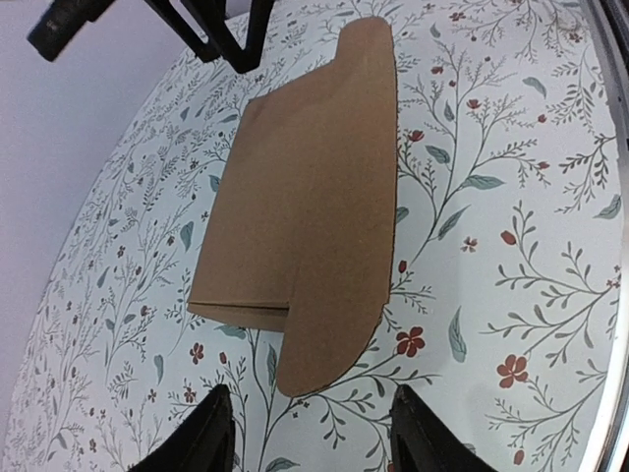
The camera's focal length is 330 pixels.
Range to point 107,217? In mm, please. Just the number. 429
Does point 120,161 appear closer to the camera than point 182,23 in this picture? (yes/no) No.
What's nearer the camera in this picture, point 509,394 or point 182,439? point 182,439
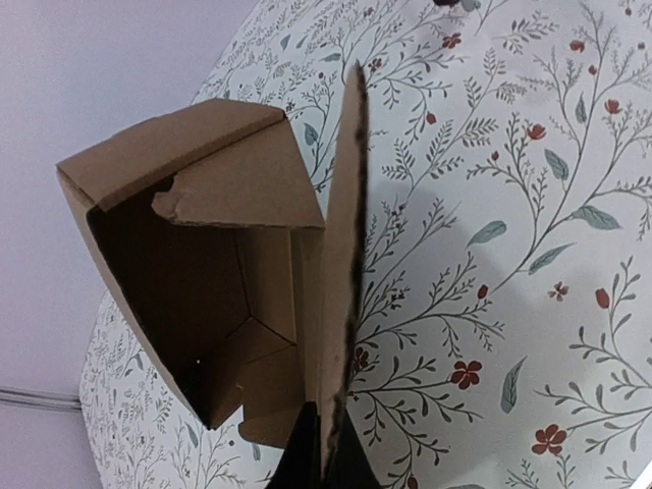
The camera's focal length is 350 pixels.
Range to point 258,122? In mm, please. Just the number. 144
Does point 165,136 appear closer to the camera than point 481,127 in this picture? (yes/no) Yes.
What's nearer the camera in this picture, point 67,280 or point 489,77? point 489,77
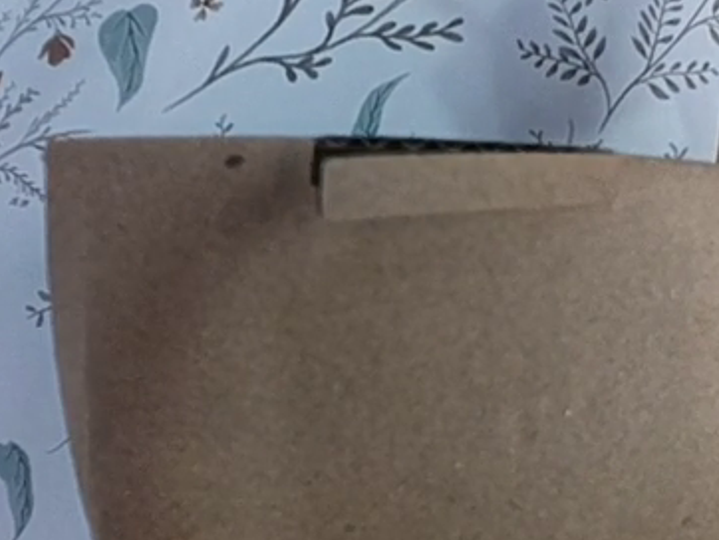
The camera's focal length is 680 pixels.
Range to point 481,473? In mm, please. Just the number. 69
Does point 175,6 appear closer to the camera than point 72,350 in this picture? (yes/no) No.
What's nearer the camera in this picture, point 281,461 or point 124,60? point 281,461
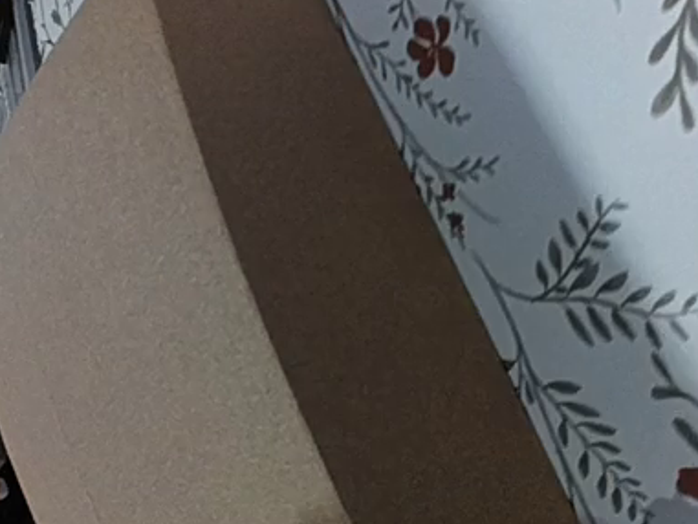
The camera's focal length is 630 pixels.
Range to point 303,226? In mm, please. Just the number. 110
Does point 684,211 appear closer to the camera than point 37,290 in this picture? (yes/no) Yes.
What's nearer the camera in this picture, point 352,471 or point 72,336? point 352,471
